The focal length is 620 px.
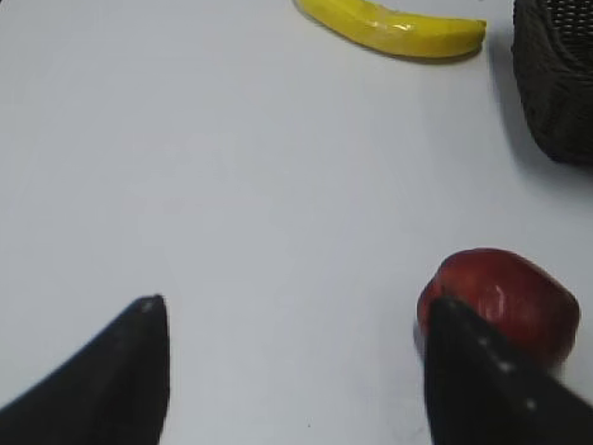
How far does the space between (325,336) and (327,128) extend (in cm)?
17.5

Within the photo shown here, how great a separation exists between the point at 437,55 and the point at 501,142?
0.337 ft

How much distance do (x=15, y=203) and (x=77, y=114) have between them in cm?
8.9

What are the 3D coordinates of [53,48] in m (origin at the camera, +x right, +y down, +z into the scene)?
(-0.204, -0.146, 0.512)

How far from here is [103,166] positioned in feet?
1.448

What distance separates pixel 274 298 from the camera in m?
0.390

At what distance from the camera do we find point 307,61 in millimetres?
528

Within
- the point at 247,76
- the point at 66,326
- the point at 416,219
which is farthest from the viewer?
the point at 247,76

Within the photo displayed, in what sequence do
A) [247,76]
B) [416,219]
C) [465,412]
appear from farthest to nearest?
[247,76]
[416,219]
[465,412]

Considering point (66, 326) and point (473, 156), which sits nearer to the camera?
point (66, 326)

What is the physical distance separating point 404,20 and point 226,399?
13.70 inches

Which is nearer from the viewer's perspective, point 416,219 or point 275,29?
point 416,219

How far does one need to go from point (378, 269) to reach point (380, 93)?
17.3 centimetres

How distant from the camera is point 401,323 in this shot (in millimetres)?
388

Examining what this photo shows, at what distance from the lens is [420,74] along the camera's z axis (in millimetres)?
530

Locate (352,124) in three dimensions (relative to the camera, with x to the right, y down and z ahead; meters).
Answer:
(0.044, -0.077, 0.486)

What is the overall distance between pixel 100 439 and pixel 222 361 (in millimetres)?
274

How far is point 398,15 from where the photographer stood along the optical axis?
530 mm

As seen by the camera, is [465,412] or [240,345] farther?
[240,345]

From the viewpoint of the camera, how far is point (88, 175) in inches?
17.15

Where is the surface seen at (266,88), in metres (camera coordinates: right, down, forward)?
(-0.024, -0.110, 0.504)

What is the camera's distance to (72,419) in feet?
0.283

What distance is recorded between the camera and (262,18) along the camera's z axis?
1.834 feet
